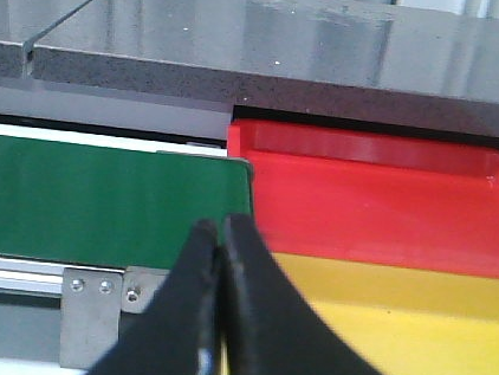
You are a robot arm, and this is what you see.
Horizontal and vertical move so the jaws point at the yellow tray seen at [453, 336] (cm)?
Right by 15.7 cm / down by 22.1 cm.
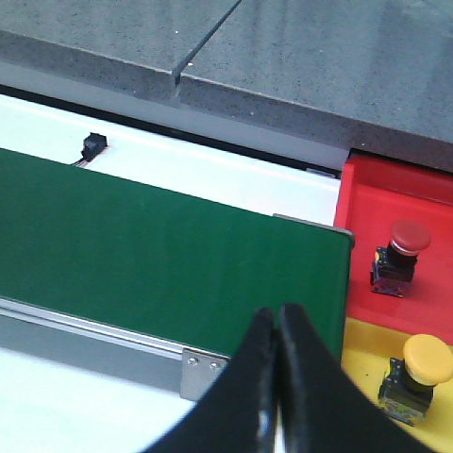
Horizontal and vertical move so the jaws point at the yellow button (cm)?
Right by 10.7 cm / down by 14.3 cm.
